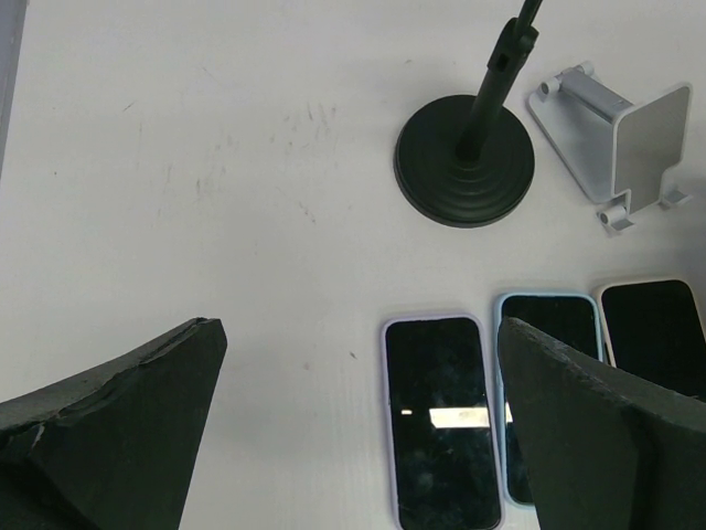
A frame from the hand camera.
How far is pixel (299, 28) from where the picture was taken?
44.3 cm

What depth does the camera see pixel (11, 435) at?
6.3 cm

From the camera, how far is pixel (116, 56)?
44.4 cm

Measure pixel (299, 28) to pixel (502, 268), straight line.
28.5 cm

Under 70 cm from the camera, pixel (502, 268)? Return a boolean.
true

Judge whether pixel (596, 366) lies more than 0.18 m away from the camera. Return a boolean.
false

